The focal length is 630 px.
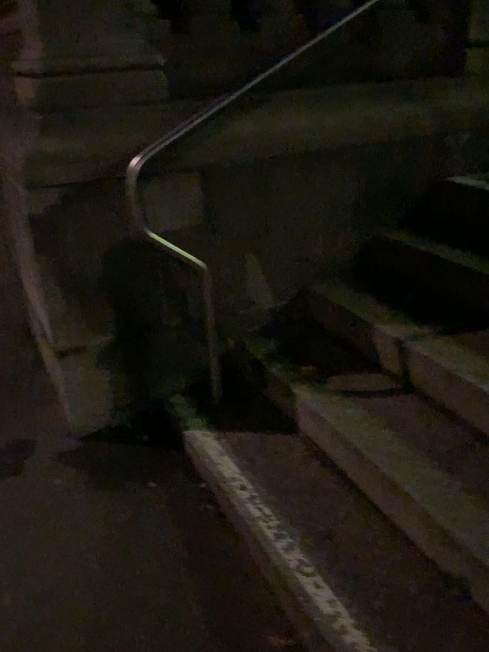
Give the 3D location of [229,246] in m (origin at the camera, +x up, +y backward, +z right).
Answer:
(0.29, -2.29, -0.05)

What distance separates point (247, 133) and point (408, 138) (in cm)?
69

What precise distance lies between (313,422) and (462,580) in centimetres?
65

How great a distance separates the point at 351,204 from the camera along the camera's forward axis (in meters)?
2.48

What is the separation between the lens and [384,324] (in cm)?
211

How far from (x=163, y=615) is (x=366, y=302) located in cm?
122

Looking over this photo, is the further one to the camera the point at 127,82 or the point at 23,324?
the point at 23,324

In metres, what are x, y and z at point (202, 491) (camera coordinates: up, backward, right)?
(-0.52, -2.00, -0.13)

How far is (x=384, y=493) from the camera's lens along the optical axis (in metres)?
1.66

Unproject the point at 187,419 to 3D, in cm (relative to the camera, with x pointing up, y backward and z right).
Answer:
(-33, -223, -20)

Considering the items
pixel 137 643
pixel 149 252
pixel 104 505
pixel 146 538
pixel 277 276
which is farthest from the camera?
pixel 277 276

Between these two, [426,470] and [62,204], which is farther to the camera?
[62,204]

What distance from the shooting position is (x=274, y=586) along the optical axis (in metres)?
1.63

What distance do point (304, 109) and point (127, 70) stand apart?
2.12 ft

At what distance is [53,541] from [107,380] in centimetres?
61

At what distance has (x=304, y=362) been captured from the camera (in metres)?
2.25

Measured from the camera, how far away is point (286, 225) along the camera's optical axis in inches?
92.8

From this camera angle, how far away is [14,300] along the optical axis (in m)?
3.32

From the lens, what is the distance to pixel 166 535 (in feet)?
6.06

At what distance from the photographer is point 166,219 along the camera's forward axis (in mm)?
2151

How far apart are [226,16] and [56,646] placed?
2.01 metres

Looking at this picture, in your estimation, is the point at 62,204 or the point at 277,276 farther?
the point at 277,276

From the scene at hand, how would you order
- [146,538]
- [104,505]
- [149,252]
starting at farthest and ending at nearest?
[149,252] → [104,505] → [146,538]
